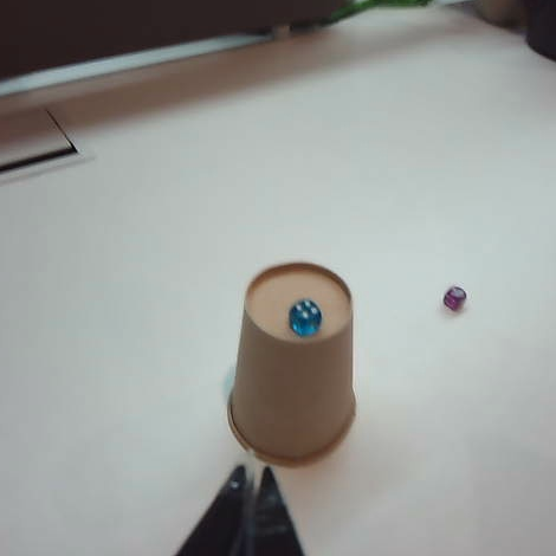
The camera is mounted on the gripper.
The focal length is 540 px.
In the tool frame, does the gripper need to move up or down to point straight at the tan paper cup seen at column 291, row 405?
down
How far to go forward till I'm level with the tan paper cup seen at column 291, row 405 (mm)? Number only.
143
